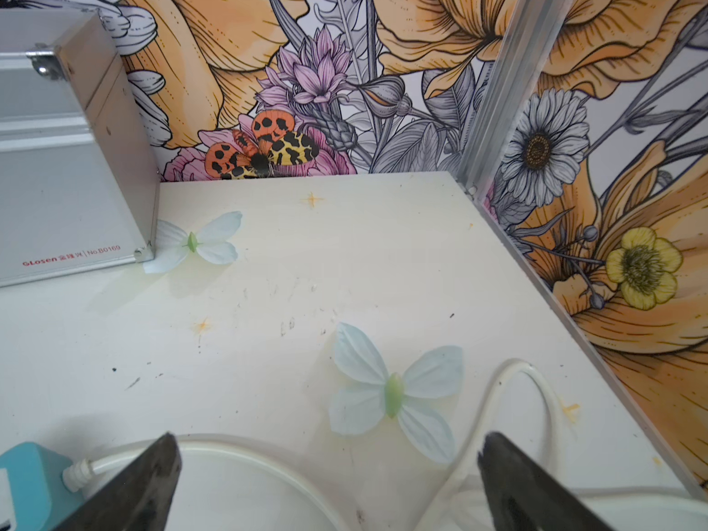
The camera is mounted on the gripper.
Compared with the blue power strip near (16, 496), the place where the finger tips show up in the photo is higher.
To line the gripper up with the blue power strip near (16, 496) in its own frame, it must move 0.071 meters down.
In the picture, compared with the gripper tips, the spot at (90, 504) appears lower.
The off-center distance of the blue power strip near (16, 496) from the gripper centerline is 0.156 meters to the left.
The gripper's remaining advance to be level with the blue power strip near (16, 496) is 0.024 meters.
